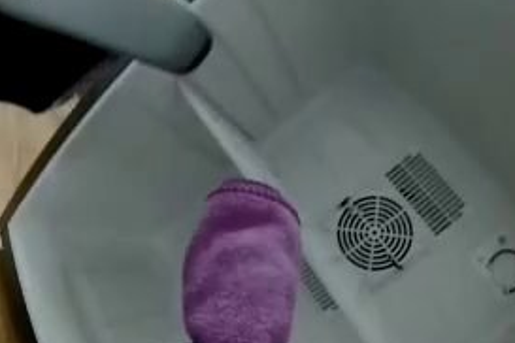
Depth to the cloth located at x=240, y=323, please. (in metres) ~0.100 metres
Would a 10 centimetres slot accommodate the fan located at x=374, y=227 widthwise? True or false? true
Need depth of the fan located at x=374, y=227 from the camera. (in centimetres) ~28.3 centimetres
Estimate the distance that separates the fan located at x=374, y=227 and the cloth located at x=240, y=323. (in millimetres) ~233 millimetres
